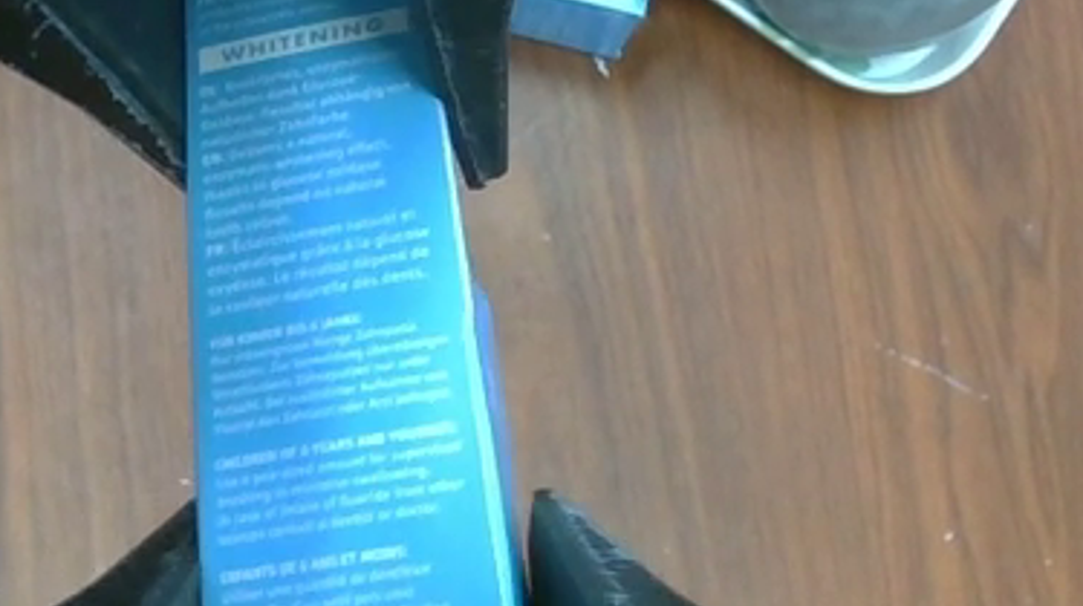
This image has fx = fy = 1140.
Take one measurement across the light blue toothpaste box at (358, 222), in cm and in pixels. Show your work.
Physical size ≈ 3.2 cm
Edges: (192, 233), (457, 217)
Size in pixels = √((457 - 192)² + (233 - 217)²) = 265 px
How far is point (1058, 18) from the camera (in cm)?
42.5
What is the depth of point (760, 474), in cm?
39.8
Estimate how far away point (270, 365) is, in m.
0.128
